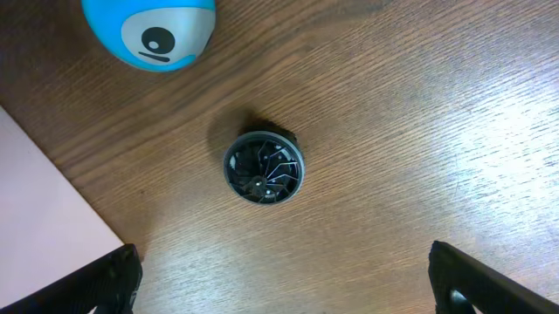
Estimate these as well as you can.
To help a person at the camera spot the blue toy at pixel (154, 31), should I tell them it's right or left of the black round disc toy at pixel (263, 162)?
Left.
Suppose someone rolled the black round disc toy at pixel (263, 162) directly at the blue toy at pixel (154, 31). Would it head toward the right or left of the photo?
Left.
